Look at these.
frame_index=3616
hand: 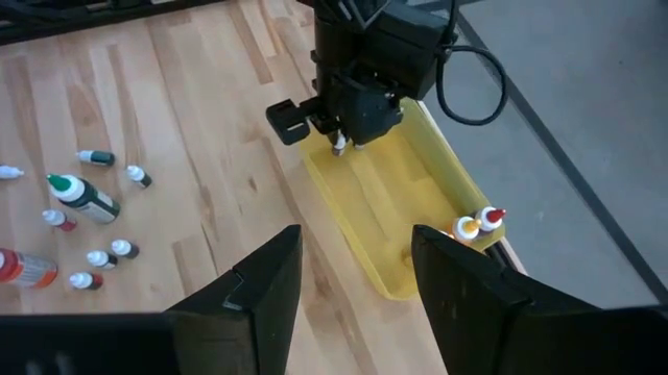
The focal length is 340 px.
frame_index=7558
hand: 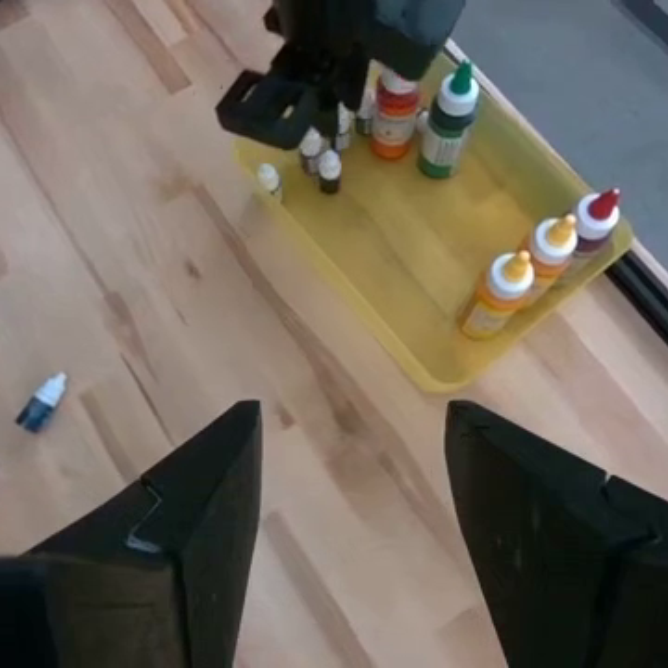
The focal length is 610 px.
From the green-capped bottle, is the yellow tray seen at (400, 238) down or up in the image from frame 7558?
Down
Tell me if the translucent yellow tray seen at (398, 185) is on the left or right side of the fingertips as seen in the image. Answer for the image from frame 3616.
Right
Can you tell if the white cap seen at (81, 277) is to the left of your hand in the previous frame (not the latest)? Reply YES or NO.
YES
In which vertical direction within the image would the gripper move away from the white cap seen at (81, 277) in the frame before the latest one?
Up
